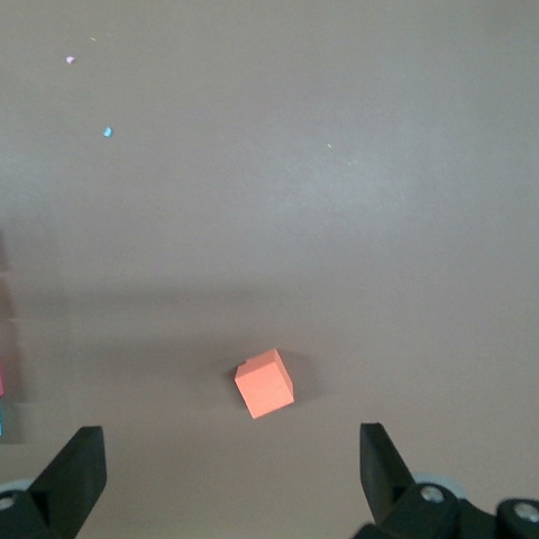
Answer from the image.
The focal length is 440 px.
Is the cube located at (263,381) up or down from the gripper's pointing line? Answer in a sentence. You'd move down.
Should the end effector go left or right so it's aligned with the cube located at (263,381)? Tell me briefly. Right!
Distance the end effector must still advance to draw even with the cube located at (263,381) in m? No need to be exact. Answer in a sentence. The cube located at (263,381) is 0.39 metres ahead.
